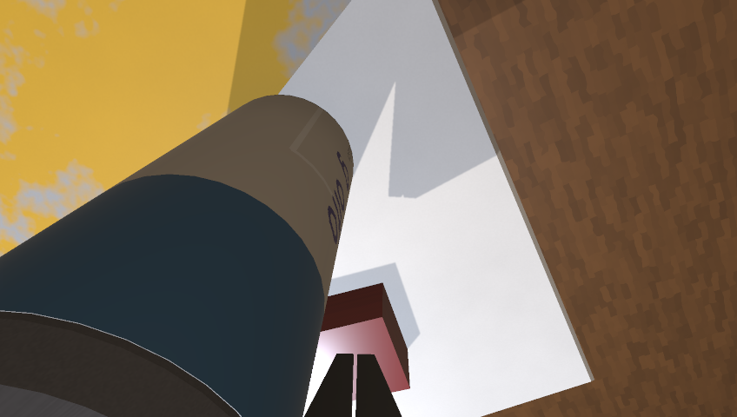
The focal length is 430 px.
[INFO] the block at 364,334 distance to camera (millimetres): 174
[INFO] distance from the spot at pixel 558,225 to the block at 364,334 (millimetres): 829
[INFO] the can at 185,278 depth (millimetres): 53
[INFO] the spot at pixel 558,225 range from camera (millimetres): 899
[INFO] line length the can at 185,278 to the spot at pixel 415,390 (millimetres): 192
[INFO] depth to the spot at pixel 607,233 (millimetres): 902
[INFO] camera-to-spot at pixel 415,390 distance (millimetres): 219
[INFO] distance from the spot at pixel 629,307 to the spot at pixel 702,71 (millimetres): 520
